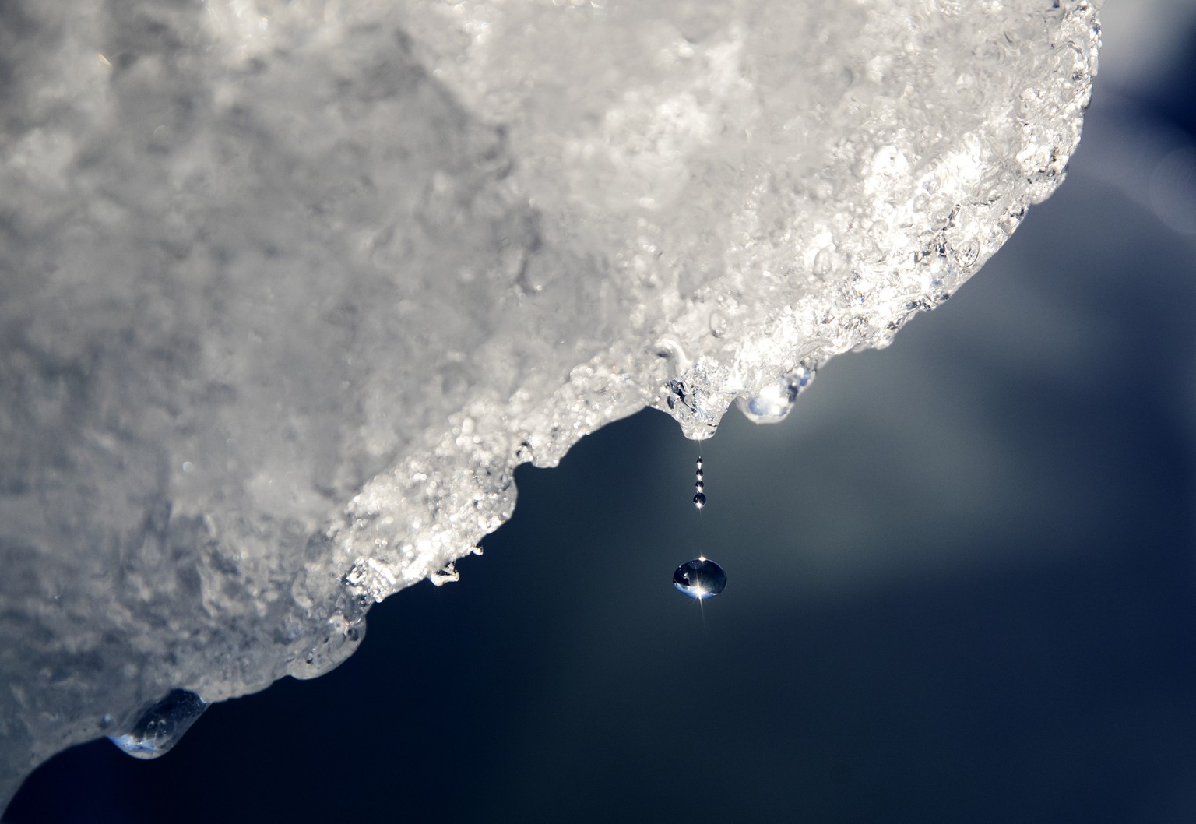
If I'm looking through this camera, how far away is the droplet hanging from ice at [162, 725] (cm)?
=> Approximately 9.6 cm.
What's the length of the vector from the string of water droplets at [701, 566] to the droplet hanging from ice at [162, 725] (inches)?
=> Approximately 2.1 in.
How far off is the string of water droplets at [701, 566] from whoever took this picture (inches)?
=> Approximately 4.6 in.
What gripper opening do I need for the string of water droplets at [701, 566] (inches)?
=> Approximately 0.2 in.
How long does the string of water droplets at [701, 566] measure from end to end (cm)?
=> Approximately 1.5 cm.
